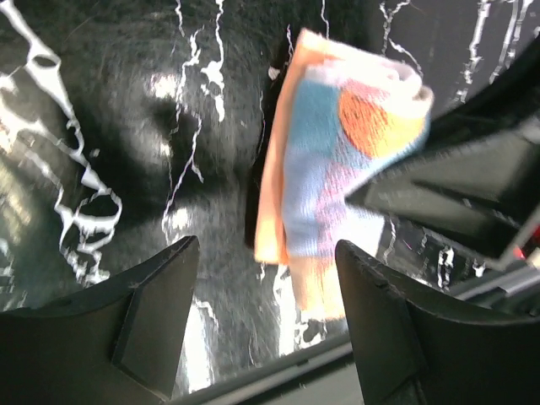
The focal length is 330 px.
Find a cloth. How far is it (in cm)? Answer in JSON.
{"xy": [353, 109], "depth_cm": 13.3}
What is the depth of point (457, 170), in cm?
14.8
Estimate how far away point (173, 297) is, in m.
0.113
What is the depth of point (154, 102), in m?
0.145
